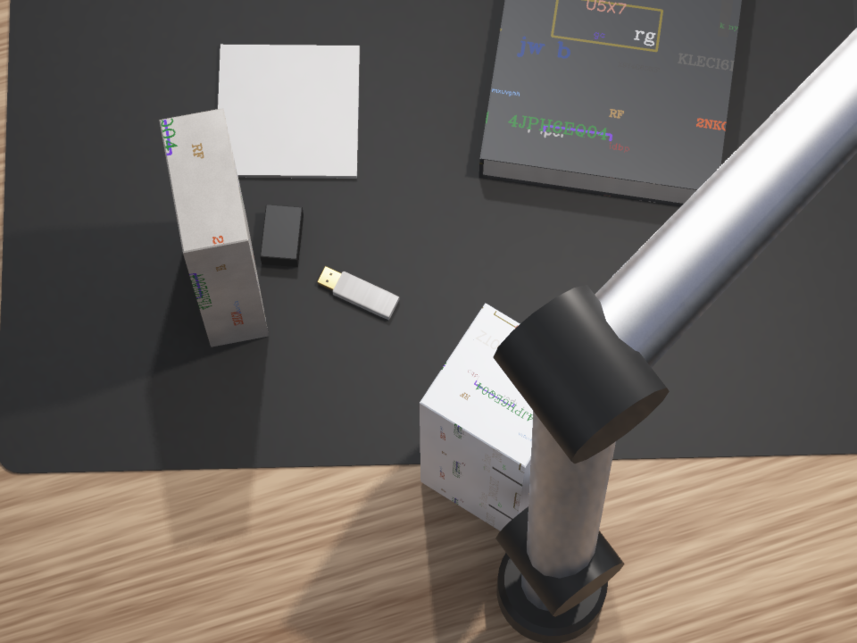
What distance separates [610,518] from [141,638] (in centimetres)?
30.6

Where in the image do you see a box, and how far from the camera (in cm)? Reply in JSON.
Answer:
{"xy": [478, 428], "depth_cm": 137.6}

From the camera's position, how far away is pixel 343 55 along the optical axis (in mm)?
1645

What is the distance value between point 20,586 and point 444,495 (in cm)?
27.4

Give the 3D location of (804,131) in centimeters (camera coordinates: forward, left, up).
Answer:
(108.0, -16.7, 8.4)

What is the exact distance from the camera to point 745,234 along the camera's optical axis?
41.77 inches

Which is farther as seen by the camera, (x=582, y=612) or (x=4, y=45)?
(x=4, y=45)

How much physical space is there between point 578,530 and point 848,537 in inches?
13.26

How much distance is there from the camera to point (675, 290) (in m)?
1.04

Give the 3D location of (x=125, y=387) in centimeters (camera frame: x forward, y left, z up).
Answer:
(158.1, 19.6, -4.3)

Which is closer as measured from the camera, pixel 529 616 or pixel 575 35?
pixel 529 616

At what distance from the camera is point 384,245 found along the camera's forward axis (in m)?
1.61

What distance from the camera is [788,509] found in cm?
155.8

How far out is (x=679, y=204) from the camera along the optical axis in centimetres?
161.7

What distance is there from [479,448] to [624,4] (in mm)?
380

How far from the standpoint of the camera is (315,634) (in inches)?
60.40

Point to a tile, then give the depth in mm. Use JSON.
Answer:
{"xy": [291, 109], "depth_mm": 1633}

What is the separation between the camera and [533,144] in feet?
5.23

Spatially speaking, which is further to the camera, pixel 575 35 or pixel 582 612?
pixel 575 35
